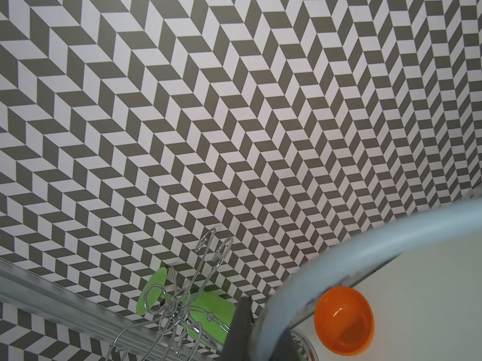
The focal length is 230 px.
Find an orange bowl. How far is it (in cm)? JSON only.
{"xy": [344, 322], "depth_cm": 46.7}
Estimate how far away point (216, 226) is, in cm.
40.3
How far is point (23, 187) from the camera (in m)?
0.29
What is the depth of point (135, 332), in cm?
43.5
